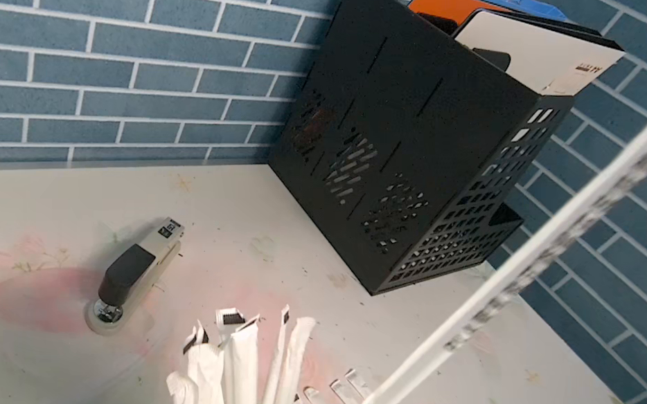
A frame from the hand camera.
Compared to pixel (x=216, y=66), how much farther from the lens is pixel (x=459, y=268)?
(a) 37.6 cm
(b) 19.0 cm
(b)
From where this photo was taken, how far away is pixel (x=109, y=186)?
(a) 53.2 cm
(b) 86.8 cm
(a)
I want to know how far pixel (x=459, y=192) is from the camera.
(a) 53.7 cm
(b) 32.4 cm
(a)
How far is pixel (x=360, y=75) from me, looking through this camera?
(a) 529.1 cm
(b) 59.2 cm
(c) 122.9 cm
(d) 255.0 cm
(b)
